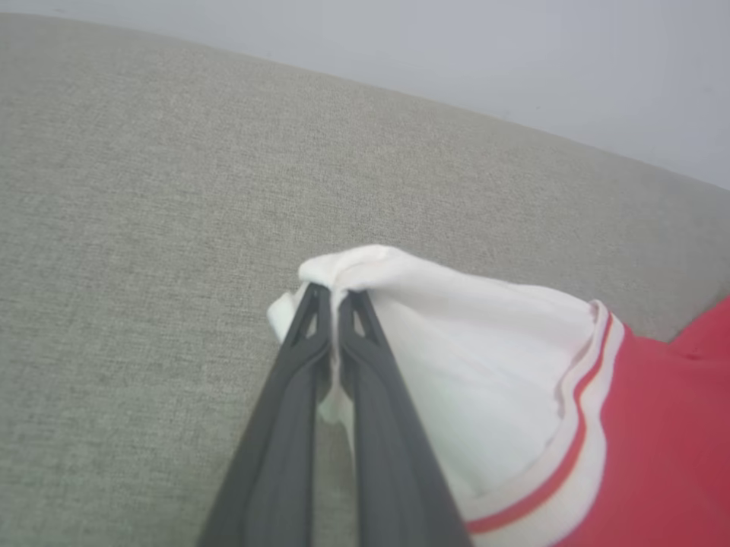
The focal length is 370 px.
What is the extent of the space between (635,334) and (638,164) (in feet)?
0.85

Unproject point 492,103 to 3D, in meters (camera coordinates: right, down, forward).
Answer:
(0.192, -0.258, 0.563)

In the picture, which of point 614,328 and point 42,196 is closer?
point 42,196

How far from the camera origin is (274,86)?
0.31 m

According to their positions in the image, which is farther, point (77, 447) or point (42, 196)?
point (42, 196)

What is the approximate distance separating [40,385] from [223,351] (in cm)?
6.6

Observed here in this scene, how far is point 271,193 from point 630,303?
0.24 meters

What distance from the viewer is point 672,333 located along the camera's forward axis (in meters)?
0.24

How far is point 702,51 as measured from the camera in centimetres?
50.0

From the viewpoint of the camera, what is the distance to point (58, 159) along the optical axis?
19.5 cm

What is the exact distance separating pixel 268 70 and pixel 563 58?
0.42 m

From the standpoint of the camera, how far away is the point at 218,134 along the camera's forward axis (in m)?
0.24

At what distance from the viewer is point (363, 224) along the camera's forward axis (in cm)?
22.6

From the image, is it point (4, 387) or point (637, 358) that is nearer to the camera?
point (4, 387)

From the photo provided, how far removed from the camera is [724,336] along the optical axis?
25.5 cm

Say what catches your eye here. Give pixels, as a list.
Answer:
- white sleeve (473,381)

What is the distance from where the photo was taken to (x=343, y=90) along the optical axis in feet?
1.11

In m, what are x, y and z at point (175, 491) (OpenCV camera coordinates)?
(-0.065, 0.075, 0.126)
